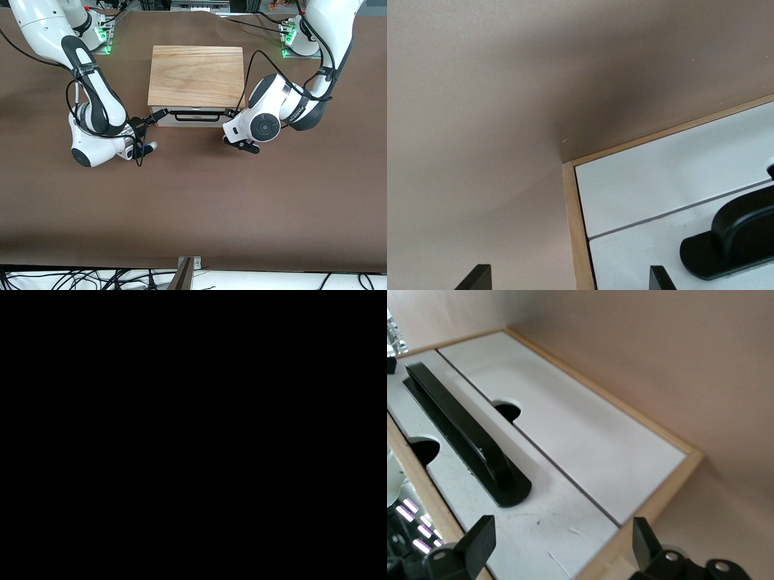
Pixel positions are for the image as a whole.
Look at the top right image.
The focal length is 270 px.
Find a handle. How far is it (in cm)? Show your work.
Pixel: (752, 229)
Edge pixels: (738, 198), (759, 264)
Size in pixels = √((759 − 738)² + (264 − 198)²) = 69 px
Physical size ≈ 4.5 cm
Depth = focal length × physical size / size in pixels = 270 × 4.5 / 69 = 17.6 cm
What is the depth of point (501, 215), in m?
0.315
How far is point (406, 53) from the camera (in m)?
0.209
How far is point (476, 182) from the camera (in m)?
0.285
